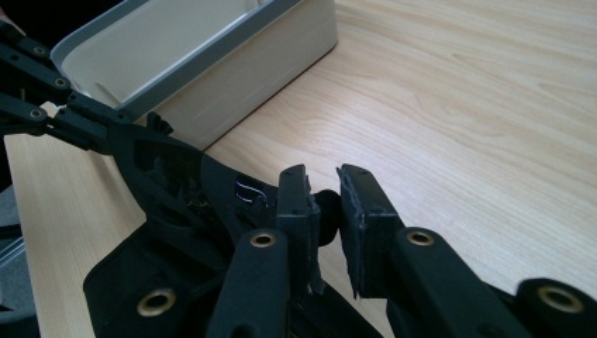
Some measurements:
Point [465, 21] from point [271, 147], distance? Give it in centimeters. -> 23.8
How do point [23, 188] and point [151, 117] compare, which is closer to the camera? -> point [151, 117]
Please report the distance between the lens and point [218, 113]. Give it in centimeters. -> 28.5
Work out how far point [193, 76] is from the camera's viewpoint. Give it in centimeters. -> 24.2
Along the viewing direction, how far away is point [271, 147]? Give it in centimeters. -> 28.3
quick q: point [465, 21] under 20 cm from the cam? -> no
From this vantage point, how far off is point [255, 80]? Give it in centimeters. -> 29.1
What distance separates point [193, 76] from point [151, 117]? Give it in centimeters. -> 4.6
